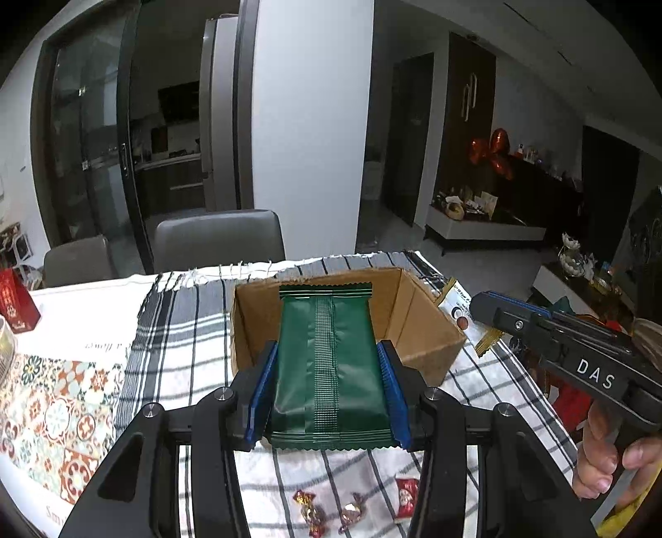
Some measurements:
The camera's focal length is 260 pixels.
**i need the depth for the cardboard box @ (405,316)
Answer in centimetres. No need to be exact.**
35 cm

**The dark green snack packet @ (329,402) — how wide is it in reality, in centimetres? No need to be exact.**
4 cm

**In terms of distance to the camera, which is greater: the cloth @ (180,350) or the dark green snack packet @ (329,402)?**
the cloth

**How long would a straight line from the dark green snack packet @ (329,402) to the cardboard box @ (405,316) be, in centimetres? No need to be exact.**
28 cm

